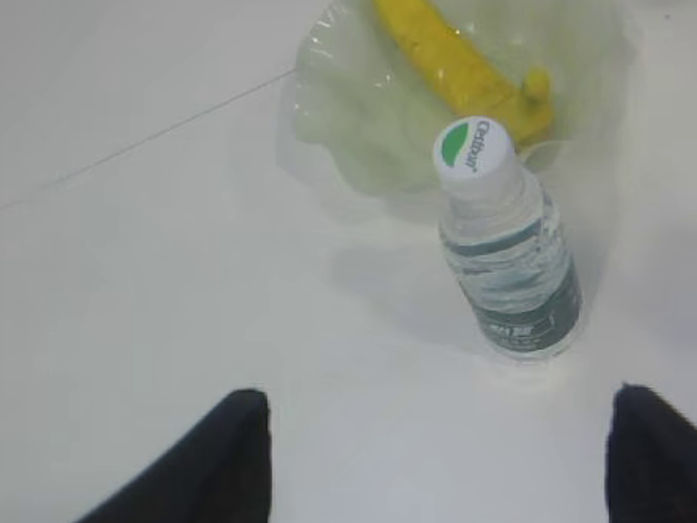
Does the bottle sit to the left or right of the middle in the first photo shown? right
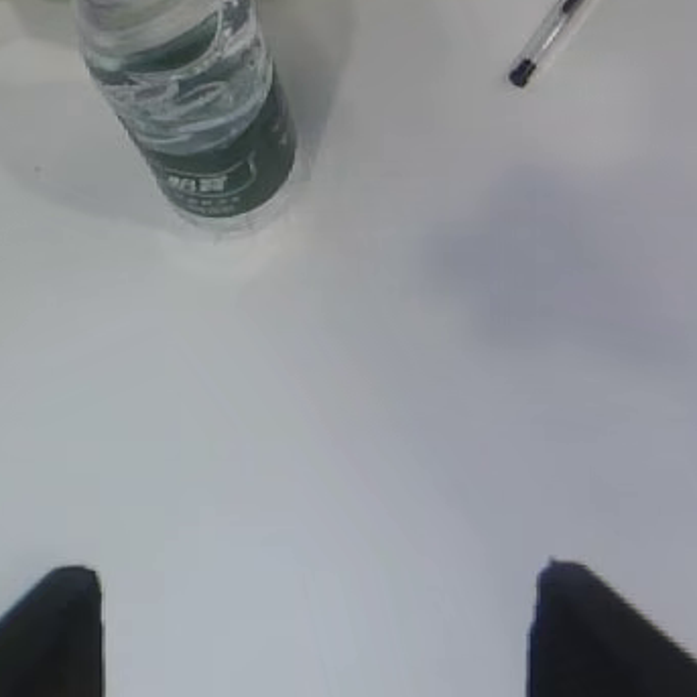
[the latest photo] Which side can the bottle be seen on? left
